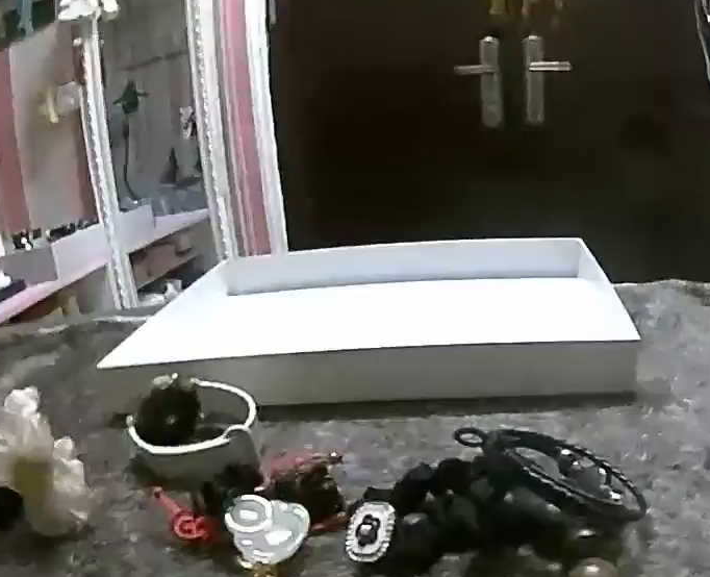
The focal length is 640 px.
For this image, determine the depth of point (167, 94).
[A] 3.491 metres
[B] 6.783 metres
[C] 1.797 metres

C

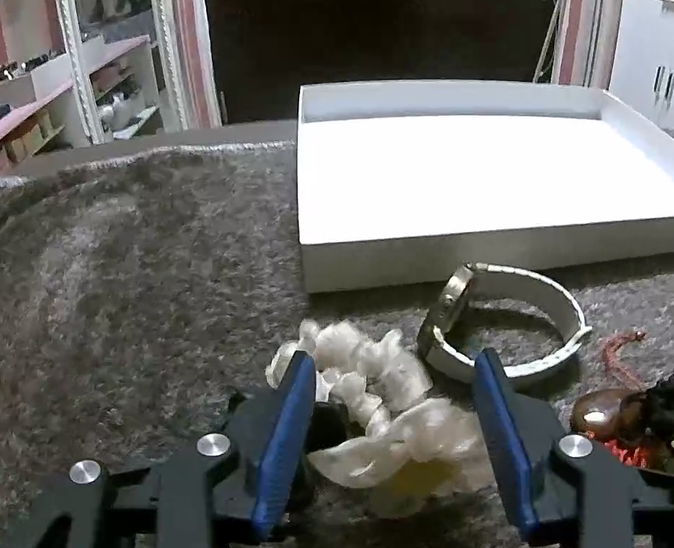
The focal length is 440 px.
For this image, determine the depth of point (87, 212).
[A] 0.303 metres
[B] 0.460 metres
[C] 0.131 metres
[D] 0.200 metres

A

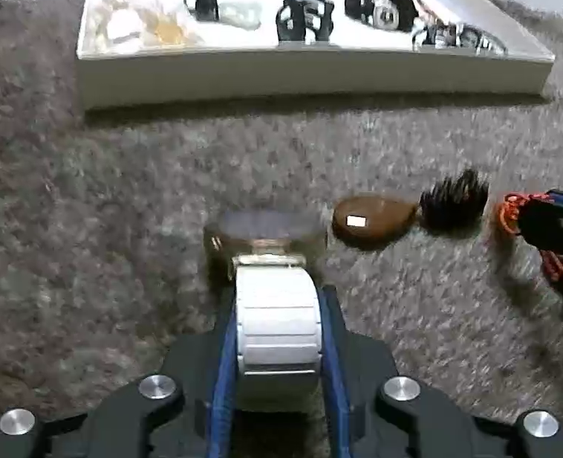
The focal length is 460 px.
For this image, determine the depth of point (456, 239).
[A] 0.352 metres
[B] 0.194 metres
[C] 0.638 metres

B

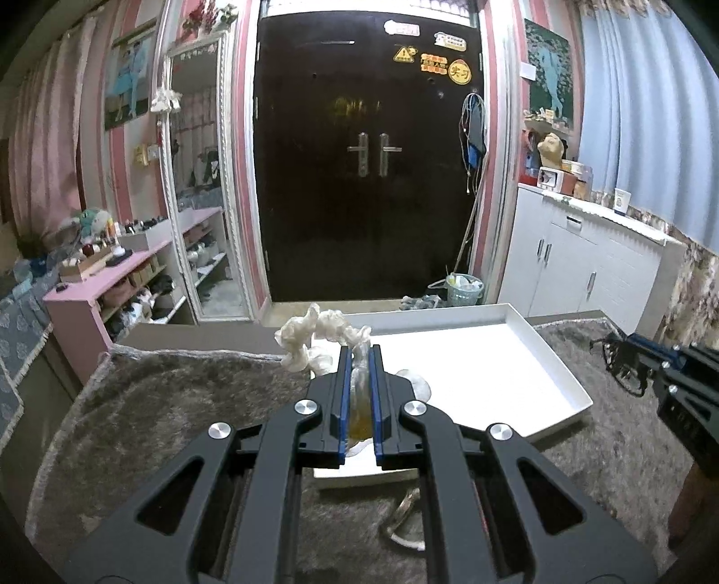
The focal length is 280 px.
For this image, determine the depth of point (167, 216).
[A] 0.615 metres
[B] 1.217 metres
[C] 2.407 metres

B

